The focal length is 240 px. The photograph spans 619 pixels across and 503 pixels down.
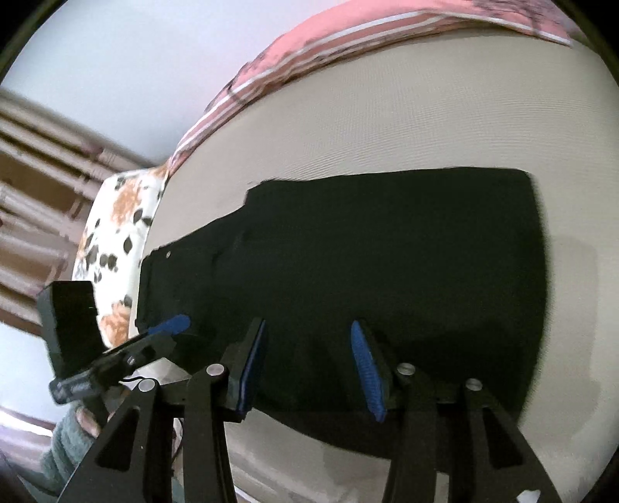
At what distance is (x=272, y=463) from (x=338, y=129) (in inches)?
13.79

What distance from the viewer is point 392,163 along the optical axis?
0.624ft

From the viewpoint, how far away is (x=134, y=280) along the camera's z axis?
55.4 cm

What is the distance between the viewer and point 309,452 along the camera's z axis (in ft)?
0.477

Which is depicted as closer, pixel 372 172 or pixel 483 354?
pixel 483 354

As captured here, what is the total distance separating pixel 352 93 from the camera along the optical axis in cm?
25.1

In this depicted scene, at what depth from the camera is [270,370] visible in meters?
0.194

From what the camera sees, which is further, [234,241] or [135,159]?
[135,159]

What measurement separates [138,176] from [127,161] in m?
0.405

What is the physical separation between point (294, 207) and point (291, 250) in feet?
0.145

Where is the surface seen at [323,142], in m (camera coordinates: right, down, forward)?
(0.016, -0.139, 0.250)

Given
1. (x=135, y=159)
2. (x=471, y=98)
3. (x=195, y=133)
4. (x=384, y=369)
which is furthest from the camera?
(x=135, y=159)

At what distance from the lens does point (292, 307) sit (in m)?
0.201

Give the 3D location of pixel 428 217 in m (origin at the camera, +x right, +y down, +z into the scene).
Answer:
(0.086, -0.033, 0.155)

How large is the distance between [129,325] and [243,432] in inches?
22.48

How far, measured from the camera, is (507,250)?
4.52 inches

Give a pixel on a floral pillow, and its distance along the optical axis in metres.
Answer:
(112, 248), 0.559 metres

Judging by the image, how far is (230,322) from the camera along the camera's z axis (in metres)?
0.242
